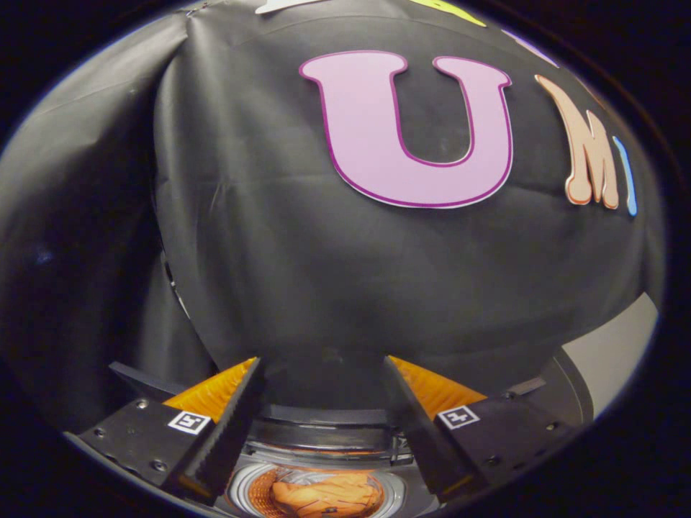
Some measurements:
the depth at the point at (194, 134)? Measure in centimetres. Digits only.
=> 23.4
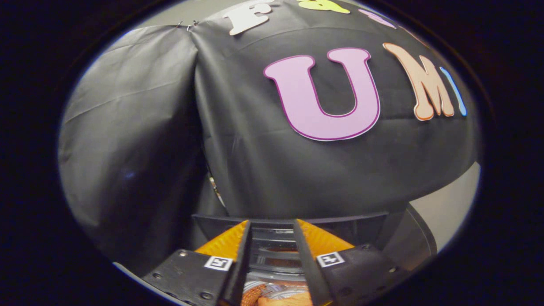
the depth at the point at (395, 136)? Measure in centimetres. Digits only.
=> 29.3
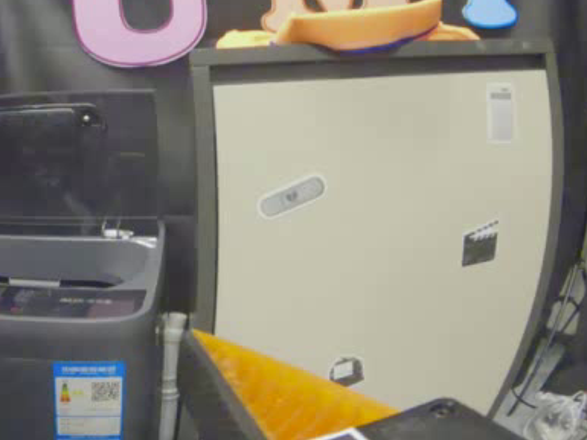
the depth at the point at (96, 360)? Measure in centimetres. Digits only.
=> 41.3
